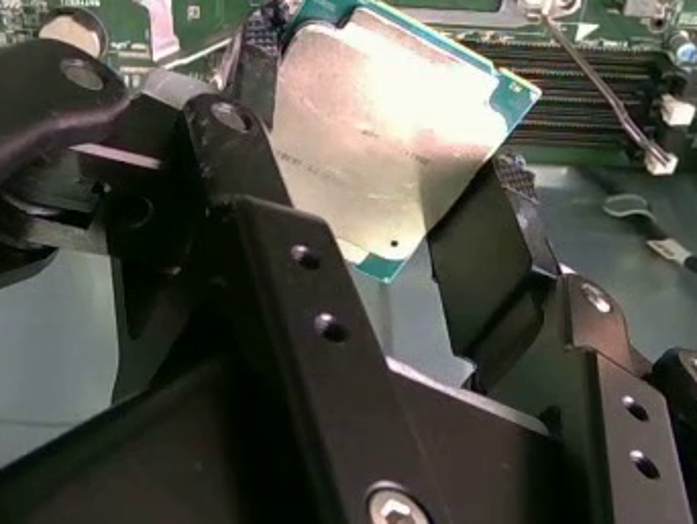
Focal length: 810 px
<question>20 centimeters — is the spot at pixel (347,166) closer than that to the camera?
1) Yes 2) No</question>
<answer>1)</answer>
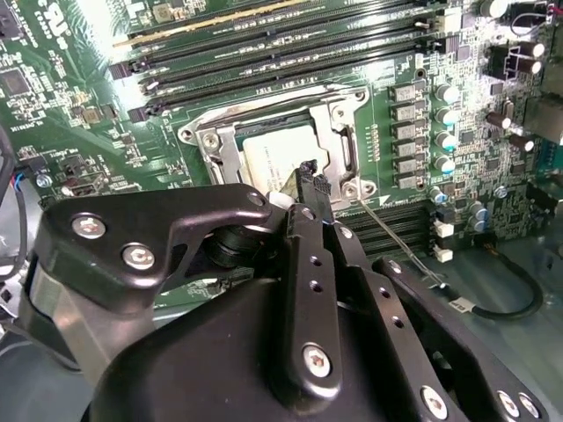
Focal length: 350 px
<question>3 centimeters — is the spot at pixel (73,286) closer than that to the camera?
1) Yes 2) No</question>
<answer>2)</answer>
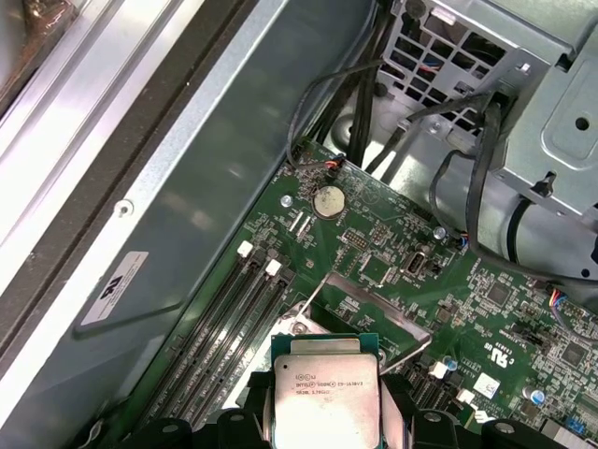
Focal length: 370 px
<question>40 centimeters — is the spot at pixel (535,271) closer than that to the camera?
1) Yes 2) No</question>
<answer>1)</answer>
